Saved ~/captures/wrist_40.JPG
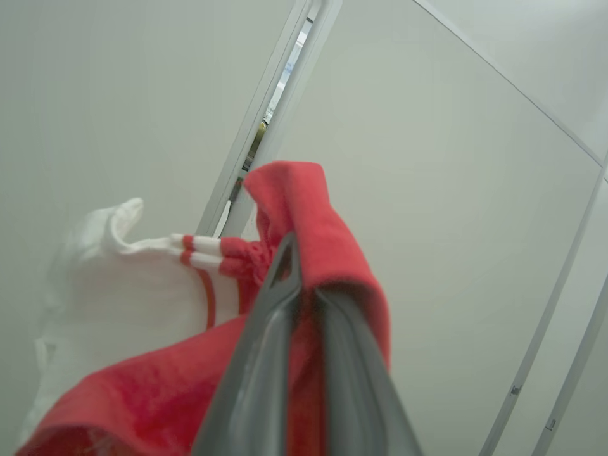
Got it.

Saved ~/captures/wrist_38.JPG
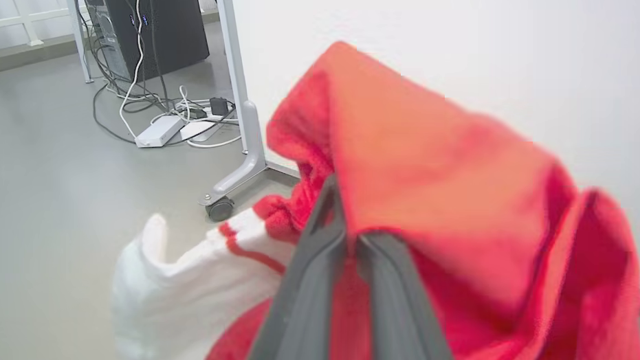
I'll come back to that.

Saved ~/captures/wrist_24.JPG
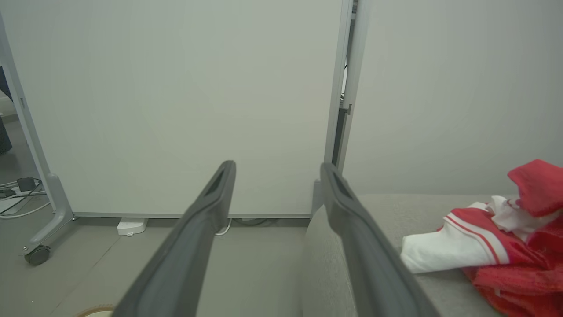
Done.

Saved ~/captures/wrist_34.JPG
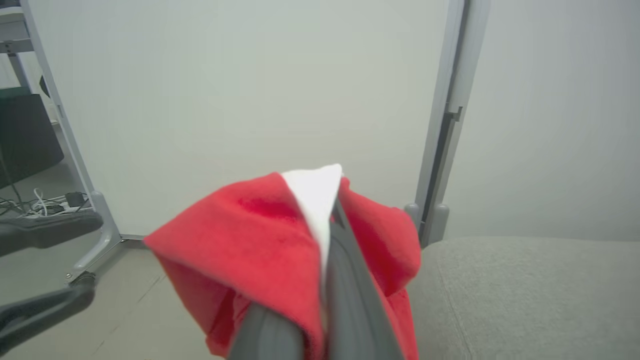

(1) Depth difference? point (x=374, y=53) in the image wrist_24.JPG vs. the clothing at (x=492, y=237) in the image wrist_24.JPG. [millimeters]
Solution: 388
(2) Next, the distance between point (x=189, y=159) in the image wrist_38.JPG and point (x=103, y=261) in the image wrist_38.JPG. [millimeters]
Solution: 416
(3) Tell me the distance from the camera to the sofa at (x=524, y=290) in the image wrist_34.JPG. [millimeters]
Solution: 276
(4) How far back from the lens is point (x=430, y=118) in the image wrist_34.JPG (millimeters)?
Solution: 573
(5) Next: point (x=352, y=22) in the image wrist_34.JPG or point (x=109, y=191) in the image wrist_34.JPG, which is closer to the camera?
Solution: point (x=352, y=22) in the image wrist_34.JPG
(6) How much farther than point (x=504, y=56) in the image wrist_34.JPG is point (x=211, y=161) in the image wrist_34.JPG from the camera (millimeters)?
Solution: 171
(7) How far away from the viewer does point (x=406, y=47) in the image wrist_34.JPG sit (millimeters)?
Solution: 513
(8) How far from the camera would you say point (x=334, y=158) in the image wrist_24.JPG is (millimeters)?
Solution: 758
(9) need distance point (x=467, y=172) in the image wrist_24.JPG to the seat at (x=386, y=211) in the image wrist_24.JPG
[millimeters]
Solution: 621
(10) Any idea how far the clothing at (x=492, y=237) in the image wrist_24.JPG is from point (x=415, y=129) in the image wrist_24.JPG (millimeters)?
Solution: 554
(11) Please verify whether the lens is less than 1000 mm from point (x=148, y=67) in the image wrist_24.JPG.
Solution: yep
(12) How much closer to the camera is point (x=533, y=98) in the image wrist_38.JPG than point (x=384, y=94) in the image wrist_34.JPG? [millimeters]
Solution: 81
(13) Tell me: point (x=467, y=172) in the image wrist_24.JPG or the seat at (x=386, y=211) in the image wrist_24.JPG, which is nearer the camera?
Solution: seat at (x=386, y=211) in the image wrist_24.JPG
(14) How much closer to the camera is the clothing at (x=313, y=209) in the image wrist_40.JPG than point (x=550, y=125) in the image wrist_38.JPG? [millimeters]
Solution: 390
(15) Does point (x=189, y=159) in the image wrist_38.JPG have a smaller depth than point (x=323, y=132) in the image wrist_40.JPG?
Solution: nope
